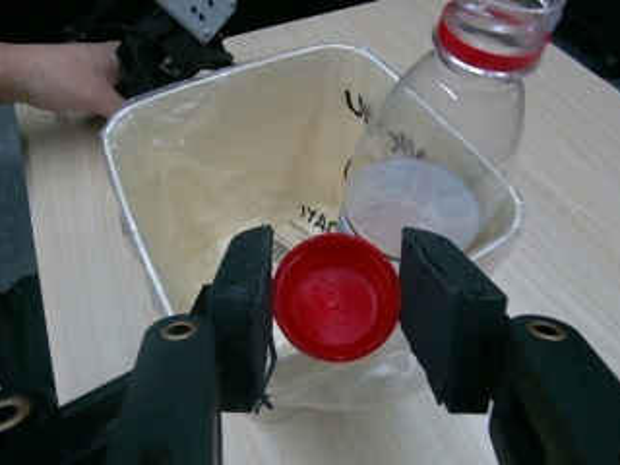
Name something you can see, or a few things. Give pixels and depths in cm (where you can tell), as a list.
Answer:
- round red bottle cap [336,297]: 10.1 cm
- clear plastic bottle [442,154]
- cream bin [130,183]
- thin clear bag [210,146]

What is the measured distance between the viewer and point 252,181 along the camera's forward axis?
29.9 cm

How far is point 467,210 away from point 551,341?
0.350 feet

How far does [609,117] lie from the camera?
44.0cm

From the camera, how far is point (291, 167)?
0.31 m

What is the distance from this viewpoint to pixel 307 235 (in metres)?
0.34

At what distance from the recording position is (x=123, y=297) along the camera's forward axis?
30.8cm

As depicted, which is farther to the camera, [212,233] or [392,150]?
[212,233]

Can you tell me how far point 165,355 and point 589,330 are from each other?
0.34m

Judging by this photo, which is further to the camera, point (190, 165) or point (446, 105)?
point (190, 165)

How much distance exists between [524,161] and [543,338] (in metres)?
0.38

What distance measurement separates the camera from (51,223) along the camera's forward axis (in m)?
0.34

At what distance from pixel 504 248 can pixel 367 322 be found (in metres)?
0.10

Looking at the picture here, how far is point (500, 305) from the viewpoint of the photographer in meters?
0.07

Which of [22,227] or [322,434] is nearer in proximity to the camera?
[322,434]

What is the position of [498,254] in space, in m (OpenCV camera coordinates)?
(0.079, 0.009, 0.178)

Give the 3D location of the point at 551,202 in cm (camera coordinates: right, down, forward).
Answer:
(21.1, -2.6, 37.3)

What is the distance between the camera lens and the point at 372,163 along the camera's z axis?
0.17 m
